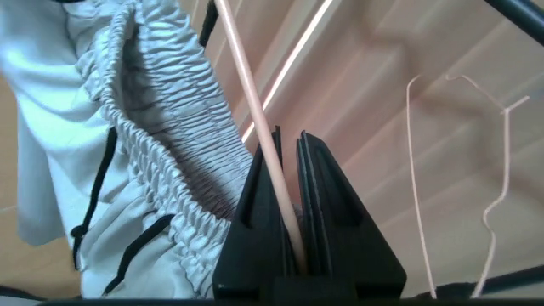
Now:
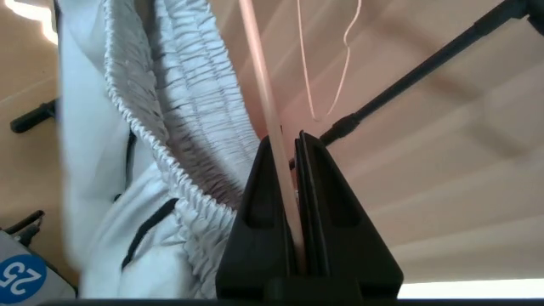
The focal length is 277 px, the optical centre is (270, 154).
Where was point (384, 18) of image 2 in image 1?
[499, 169]
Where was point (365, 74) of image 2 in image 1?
[469, 221]
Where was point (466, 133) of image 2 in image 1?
out of view
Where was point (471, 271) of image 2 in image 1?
out of view
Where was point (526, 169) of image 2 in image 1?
out of view
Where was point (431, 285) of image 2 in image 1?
out of view
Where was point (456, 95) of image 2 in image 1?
out of view
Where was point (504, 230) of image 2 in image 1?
out of view
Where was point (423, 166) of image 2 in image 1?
out of view
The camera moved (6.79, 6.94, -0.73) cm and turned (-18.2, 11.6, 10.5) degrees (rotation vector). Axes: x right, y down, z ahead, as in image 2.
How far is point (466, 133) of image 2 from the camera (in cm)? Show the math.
Match in image 1: out of view, so can't triangulate
Estimated depth ≈ 69.5 cm
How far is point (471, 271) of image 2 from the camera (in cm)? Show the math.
Match in image 1: out of view, so can't triangulate
Estimated depth ≈ 88.1 cm
